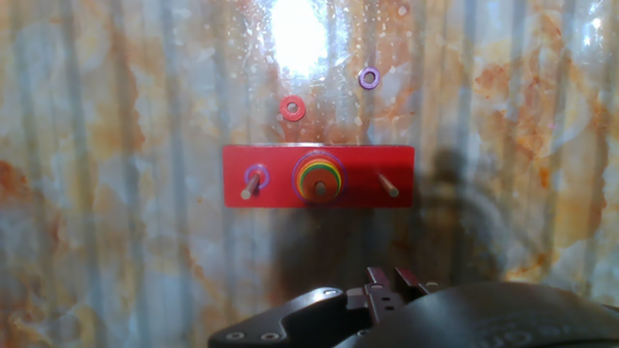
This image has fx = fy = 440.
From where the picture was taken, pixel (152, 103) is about 407 mm away.
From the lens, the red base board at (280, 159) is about 410 mm away.
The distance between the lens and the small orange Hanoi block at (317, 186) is 363 mm.
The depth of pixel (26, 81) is 400 mm.
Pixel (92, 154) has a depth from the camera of 414 mm.
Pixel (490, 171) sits 423 mm from the camera.
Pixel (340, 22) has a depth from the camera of 395 mm.
